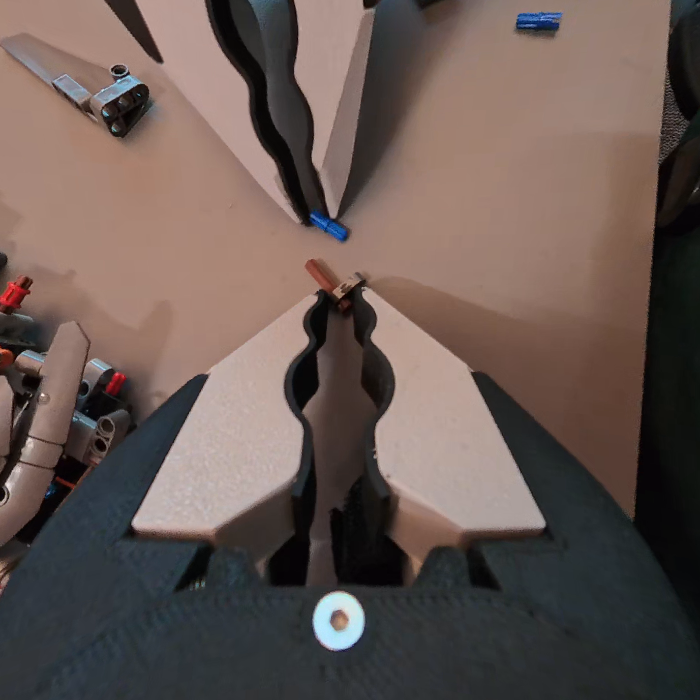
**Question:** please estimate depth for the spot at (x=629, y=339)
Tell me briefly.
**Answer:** About 14.1 cm from the camera.

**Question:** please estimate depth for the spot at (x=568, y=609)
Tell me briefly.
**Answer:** About 5.6 cm from the camera.

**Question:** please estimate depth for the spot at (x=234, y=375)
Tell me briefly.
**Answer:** About 9.4 cm from the camera.

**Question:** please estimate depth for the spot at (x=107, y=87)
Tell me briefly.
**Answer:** About 17.3 cm from the camera.

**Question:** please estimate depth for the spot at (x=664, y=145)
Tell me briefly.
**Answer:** About 30.2 cm from the camera.

